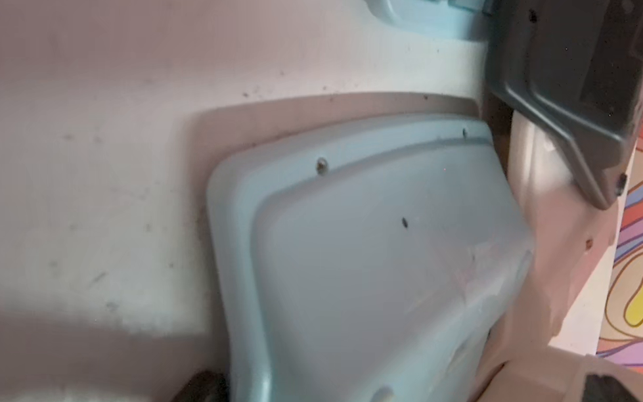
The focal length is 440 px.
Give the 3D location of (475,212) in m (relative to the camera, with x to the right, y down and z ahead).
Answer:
(0.053, 0.004, 0.143)

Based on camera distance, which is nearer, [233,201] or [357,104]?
[233,201]

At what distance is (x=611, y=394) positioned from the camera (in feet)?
0.26

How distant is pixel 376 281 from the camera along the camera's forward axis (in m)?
0.11

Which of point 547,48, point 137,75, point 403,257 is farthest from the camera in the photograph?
point 547,48

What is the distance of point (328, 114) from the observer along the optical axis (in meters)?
0.11

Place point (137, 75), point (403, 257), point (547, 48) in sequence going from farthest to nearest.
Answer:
point (547, 48), point (403, 257), point (137, 75)

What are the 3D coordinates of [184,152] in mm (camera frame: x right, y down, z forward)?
(-24, -9, 91)

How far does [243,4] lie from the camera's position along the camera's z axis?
0.09 meters

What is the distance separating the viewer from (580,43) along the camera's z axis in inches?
5.42

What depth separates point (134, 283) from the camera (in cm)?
9.3

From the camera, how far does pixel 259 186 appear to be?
97mm

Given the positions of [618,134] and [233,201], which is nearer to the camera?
[233,201]

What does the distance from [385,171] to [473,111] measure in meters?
0.07

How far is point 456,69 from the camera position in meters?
0.15

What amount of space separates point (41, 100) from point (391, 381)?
0.08m

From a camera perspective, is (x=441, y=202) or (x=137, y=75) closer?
(x=137, y=75)

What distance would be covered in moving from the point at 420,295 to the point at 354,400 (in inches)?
1.21

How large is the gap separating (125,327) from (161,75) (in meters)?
0.04

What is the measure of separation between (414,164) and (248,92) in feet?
0.18

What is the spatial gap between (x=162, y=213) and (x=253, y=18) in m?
0.04

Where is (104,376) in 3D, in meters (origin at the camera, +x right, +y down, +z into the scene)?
(-0.037, 0.028, 0.094)

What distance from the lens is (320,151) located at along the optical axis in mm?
107
